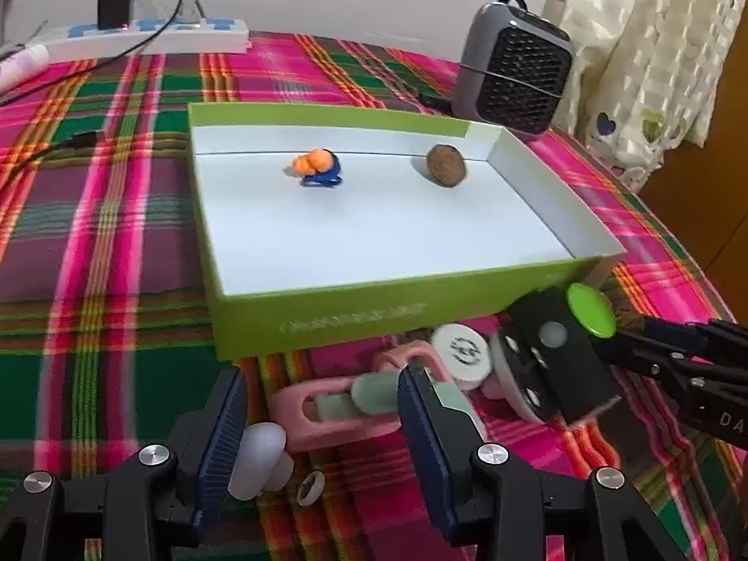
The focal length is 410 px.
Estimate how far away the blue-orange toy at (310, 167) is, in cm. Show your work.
True size ≈ 2.8 cm
Edge pixels: (291, 167), (340, 167)
Size in pixels = 340 - 291 = 49 px
Distance from the camera = focal length × true size / size in pixels = 410 × 2.8 / 49 = 23.4 cm
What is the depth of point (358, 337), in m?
0.159
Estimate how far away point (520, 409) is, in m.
0.136
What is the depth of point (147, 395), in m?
0.130
